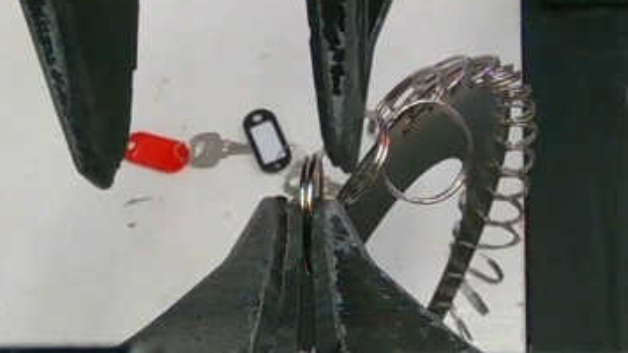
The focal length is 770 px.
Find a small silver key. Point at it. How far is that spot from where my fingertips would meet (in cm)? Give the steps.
Where the fingertips would meet: pixel (309, 220), depth ≈ 14.9 cm
Small silver key: pixel (210, 147), depth ≈ 46.8 cm
Forward = object depth - fingertip depth = 46.8 - 14.9 = 31.9 cm
Right of the fingertips ≈ -6.4 cm
Down from the fingertips ≈ -0.5 cm
Straight-line distance = √(forward² + right² + down²) = √(31.9² + (-6.4)² + (-0.5)²) = 32.5 cm
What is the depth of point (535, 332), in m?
0.383
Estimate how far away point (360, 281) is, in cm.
10.0
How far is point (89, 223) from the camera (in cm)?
45.2
